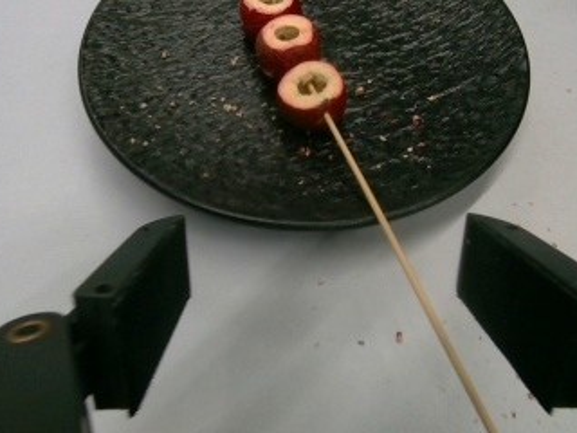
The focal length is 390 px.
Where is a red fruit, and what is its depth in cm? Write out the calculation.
Pixel: (305, 105)
Opposite edges: (278, 95), (345, 95)
Size in pixels = 345 − 278 = 67 px
True size ≈ 2.8 cm
Distance from the camera = focal length × true size / size in pixels = 390 × 2.8 / 67 = 16.3 cm
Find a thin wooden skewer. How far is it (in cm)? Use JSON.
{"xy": [412, 275], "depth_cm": 15.1}
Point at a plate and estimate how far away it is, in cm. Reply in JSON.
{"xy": [428, 56], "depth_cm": 19.5}
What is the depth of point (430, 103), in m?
0.180
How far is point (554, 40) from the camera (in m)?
0.219
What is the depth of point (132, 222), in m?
0.165
